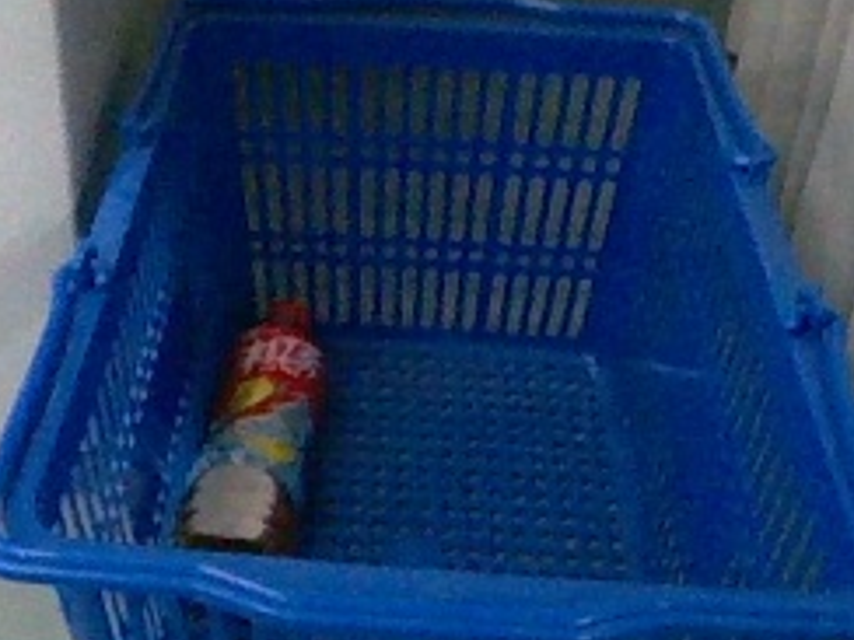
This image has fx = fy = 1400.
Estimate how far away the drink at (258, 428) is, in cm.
81.1
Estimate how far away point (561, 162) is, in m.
0.891
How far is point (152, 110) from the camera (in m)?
0.738
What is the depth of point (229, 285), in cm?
87.2
